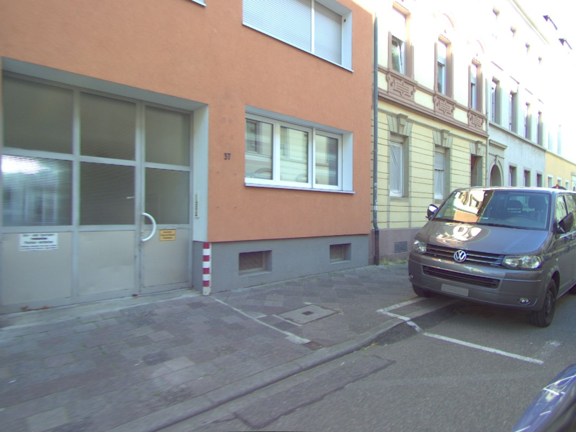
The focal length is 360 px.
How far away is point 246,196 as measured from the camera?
637 centimetres

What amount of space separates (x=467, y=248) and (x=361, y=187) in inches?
151

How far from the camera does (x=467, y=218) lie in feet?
19.3

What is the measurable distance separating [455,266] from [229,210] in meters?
3.59

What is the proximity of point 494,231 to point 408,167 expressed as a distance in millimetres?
5591

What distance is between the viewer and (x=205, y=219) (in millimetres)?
5894

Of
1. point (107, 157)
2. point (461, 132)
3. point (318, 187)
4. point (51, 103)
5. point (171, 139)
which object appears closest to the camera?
point (51, 103)

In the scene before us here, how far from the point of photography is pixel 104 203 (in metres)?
5.13

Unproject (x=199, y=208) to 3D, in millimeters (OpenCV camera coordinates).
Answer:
(-1507, -129, 6030)

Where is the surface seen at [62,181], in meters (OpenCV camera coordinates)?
(-3.10, -0.46, 4.74)

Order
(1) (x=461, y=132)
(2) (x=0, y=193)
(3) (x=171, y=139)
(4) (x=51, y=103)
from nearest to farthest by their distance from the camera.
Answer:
(2) (x=0, y=193) → (4) (x=51, y=103) → (3) (x=171, y=139) → (1) (x=461, y=132)

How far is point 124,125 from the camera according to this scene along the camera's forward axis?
8358 millimetres

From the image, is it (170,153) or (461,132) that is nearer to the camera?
(170,153)

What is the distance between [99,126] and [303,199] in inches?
204

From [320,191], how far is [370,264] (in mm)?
2523

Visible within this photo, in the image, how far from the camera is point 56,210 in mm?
4684

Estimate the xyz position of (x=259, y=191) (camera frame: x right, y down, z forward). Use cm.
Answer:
(-52, -43, 656)

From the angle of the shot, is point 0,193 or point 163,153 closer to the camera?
point 0,193

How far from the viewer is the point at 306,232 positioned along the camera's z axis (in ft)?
24.5

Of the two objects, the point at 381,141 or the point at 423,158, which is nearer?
the point at 381,141

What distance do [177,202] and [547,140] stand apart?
21.9m

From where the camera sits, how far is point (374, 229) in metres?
9.25

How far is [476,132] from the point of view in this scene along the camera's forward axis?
13.7 m
